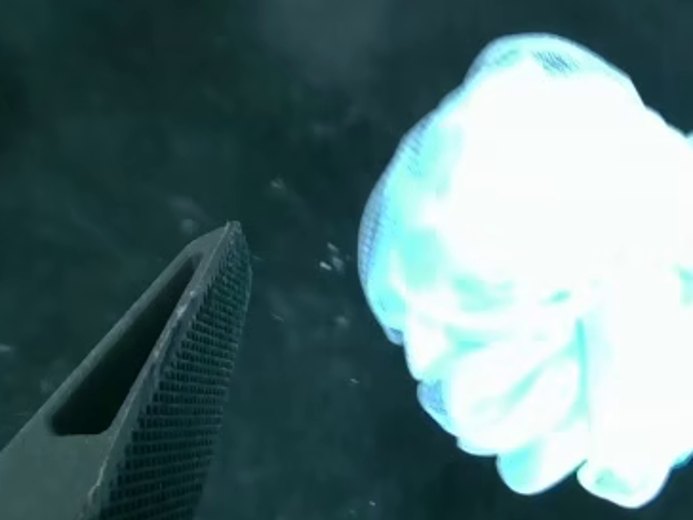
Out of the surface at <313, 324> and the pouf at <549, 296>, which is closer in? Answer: The pouf at <549, 296>
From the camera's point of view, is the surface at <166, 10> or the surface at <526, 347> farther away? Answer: The surface at <166, 10>
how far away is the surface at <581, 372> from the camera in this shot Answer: 171 millimetres
